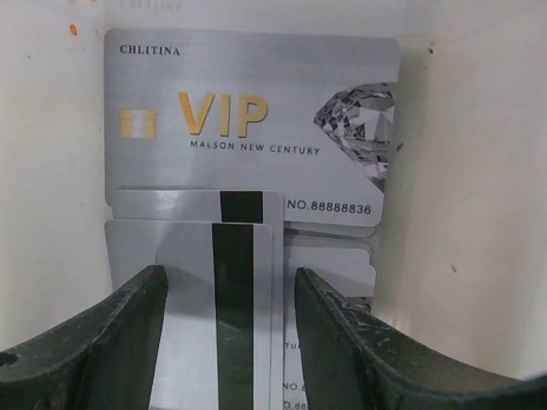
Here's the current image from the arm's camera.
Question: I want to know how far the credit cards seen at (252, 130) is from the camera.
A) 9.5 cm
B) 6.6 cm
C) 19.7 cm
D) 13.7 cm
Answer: D) 13.7 cm

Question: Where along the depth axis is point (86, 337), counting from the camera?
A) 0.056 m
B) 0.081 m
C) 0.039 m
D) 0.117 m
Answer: B) 0.081 m

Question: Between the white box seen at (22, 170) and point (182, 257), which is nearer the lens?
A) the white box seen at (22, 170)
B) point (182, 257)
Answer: A) the white box seen at (22, 170)

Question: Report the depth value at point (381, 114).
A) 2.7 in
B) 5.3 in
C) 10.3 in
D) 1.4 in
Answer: B) 5.3 in

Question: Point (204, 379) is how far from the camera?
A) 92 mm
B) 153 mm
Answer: B) 153 mm

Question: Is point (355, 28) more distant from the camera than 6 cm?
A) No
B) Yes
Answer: B) Yes

